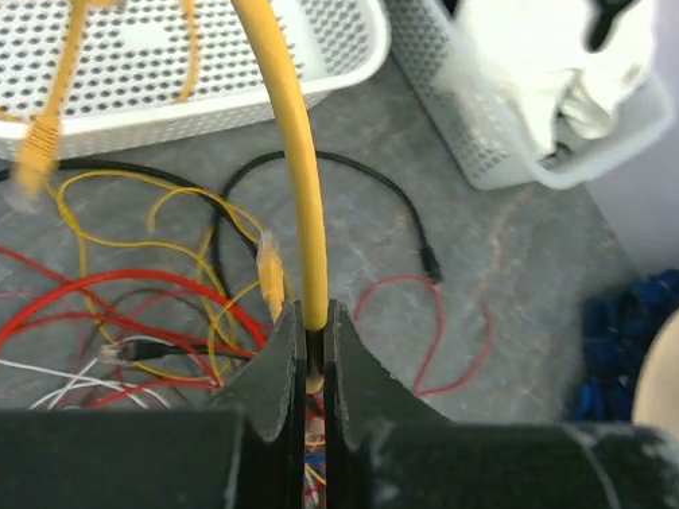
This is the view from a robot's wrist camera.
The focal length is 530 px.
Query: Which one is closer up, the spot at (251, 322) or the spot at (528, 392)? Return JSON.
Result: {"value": "spot at (251, 322)"}
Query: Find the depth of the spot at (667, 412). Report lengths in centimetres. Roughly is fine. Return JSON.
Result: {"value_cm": 47}
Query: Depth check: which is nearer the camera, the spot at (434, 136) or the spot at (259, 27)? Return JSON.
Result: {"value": "spot at (259, 27)"}
